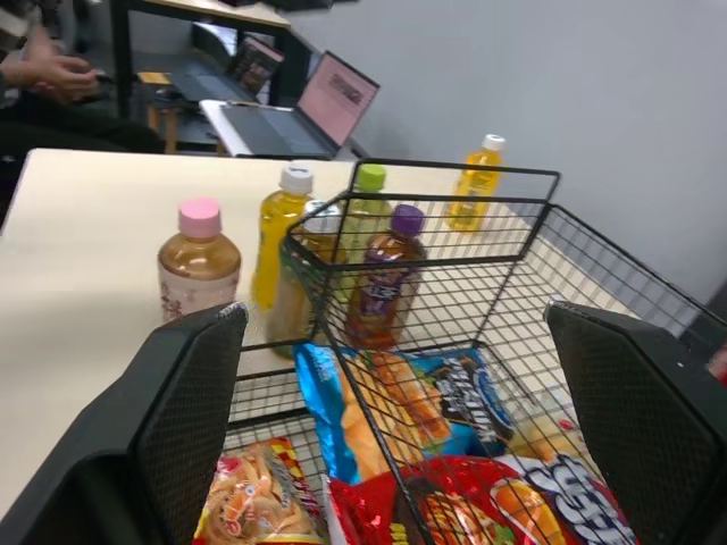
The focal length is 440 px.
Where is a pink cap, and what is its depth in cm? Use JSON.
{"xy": [200, 221], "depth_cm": 30.7}
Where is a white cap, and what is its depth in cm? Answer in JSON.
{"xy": [297, 178], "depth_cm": 38.4}
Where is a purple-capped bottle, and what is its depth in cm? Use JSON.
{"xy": [382, 298], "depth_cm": 38.3}
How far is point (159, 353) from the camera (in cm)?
7.0
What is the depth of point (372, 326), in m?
0.394
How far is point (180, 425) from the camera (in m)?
0.067
